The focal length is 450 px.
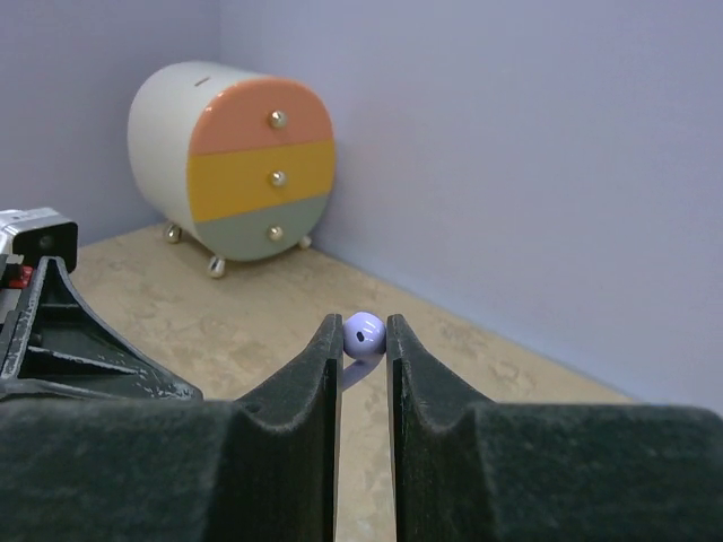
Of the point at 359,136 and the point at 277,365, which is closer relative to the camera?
the point at 277,365

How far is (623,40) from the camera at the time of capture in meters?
0.422

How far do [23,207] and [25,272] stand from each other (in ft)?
1.486

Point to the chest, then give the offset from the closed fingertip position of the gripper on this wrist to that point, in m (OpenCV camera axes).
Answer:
(232, 158), offset (-0.162, -0.157, 0.377)

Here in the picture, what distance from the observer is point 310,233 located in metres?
0.751

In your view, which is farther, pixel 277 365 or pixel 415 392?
pixel 277 365

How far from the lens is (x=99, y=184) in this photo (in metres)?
0.654

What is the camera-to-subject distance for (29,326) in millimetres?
199

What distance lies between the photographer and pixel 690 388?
1.608 feet

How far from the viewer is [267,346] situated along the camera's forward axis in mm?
504

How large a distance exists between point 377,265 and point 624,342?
0.346 m

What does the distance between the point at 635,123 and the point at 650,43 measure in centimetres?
7.1

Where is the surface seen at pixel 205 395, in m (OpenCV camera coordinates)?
(-0.160, 0.116, 0.431)

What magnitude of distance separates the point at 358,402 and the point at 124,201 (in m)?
0.511

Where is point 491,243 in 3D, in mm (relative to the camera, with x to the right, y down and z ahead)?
(158, -43, 570)

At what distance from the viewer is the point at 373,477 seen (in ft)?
1.242

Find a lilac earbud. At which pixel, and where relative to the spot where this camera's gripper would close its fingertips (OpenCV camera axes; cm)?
[364,337], offset (0.0, 0.3, -1.1)

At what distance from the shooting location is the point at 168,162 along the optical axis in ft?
1.707

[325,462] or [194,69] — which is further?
[194,69]
